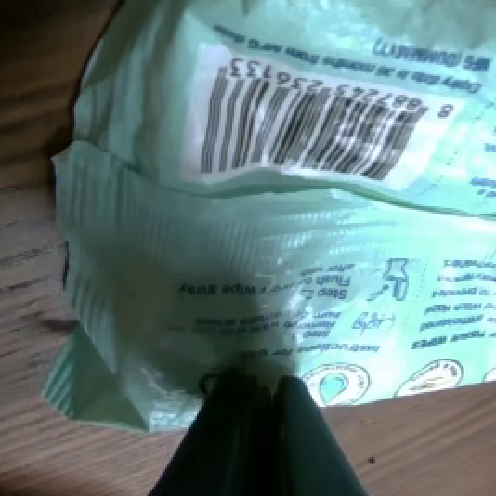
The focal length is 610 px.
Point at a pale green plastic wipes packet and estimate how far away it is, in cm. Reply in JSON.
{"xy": [424, 168], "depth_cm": 7.2}
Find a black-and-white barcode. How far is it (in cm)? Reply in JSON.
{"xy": [320, 130], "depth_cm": 6.5}
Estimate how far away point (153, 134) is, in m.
0.065
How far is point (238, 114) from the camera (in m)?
0.063
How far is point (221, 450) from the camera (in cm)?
6.8
